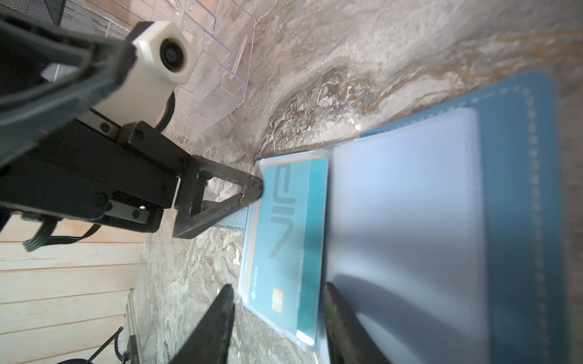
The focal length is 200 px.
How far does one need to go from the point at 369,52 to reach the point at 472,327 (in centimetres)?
12.2

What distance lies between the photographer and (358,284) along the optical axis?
0.088 metres

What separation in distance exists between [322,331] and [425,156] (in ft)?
0.279

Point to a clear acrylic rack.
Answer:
(217,63)

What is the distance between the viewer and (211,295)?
0.212 metres

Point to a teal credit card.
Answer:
(293, 236)

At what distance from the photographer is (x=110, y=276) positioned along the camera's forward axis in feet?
2.071

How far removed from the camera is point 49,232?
0.429 feet

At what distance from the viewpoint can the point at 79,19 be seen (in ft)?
1.681

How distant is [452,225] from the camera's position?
0.070m

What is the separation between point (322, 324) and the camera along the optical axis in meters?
0.095

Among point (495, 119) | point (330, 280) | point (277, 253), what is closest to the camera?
point (495, 119)

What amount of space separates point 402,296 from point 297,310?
52 mm

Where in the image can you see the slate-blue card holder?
(520,220)

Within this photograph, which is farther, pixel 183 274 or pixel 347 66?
pixel 183 274

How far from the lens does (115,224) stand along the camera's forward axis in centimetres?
14.2

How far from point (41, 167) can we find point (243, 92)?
181 mm

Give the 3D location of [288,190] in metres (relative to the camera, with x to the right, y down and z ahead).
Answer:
(0.007, 0.007, 0.125)

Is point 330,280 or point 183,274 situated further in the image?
point 183,274

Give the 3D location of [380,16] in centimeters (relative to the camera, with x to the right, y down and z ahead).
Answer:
(5.8, -8.5, 11.3)
